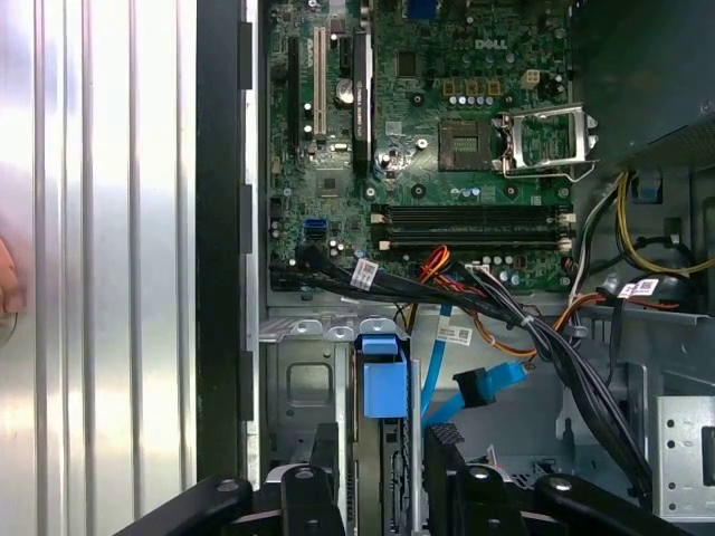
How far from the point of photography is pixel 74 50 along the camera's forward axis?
370mm

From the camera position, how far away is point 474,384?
24.9 cm

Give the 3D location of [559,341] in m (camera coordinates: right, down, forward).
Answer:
(0.133, 0.044, 0.287)

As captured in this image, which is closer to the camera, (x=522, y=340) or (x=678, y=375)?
(x=678, y=375)

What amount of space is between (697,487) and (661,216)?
0.237 metres

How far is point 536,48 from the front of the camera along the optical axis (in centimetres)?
36.0

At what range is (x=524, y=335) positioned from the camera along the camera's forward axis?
1.204 feet

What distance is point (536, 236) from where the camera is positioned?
1.142 ft

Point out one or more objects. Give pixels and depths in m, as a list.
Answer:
- disk (382, 385): 0.214 m

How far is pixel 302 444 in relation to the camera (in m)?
0.363

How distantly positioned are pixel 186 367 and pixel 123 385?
5.4 cm

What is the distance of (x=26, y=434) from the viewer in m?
0.366

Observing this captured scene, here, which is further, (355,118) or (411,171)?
(411,171)

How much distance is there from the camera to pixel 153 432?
0.368m

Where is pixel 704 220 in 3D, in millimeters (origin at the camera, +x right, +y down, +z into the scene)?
(286, -43, 358)

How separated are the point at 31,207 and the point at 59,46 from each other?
138mm

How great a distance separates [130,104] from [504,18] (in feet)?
1.047

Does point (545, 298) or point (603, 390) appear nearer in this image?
point (603, 390)
